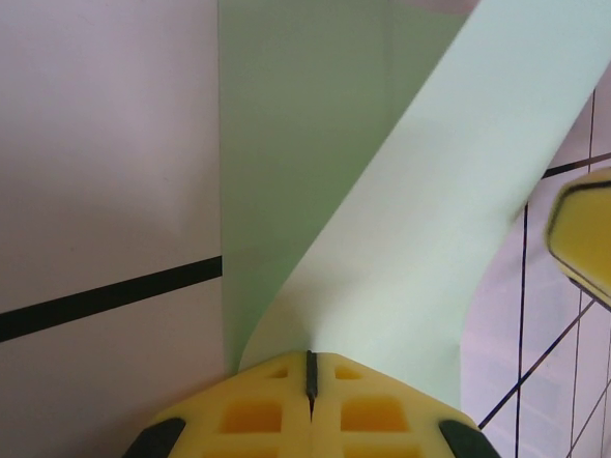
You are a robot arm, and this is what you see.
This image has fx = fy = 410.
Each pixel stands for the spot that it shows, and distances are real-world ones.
The Euclidean distance from point [525, 11] to point [455, 105] measures 0.068 m.
The image puts point [589, 436] at a depth of 0.323 m.
Weighing point [484, 94] against point [528, 238] for camera distance, the nearer is point [484, 94].
The range from the camera to point [601, 332] is 0.315 m.
In terms of distance to the camera, between point [525, 11] and point [595, 53] the larger belongs to point [595, 53].
Seen from the camera, point [455, 105] lies at a depth of 0.130 m.
Between point [528, 238] and point [484, 94], the distance is 0.080 m.
